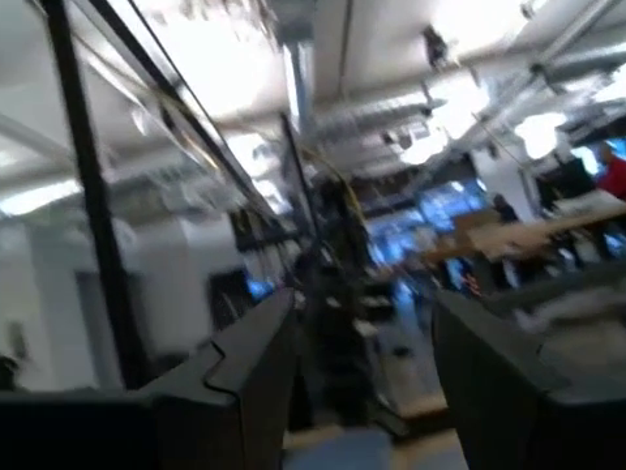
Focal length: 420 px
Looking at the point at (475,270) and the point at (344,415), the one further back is the point at (475,270).
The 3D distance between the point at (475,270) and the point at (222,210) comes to 4.30 meters.
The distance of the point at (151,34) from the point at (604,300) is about 3.51 meters.
